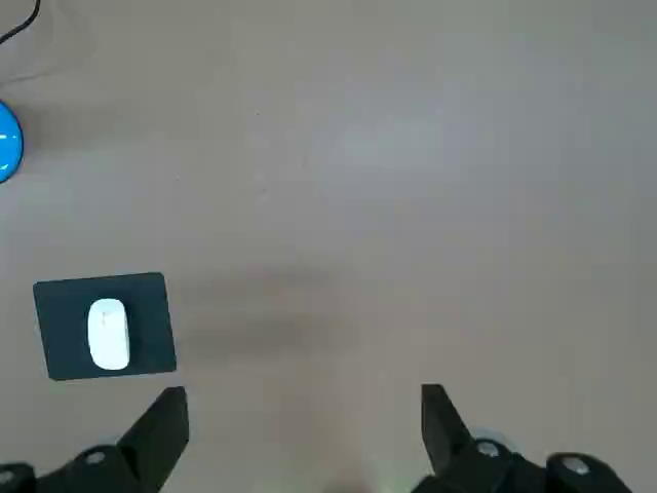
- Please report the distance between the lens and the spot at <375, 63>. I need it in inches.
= 23.0
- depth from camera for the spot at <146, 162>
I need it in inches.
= 23.4
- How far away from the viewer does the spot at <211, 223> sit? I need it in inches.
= 24.0
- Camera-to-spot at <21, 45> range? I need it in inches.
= 22.6
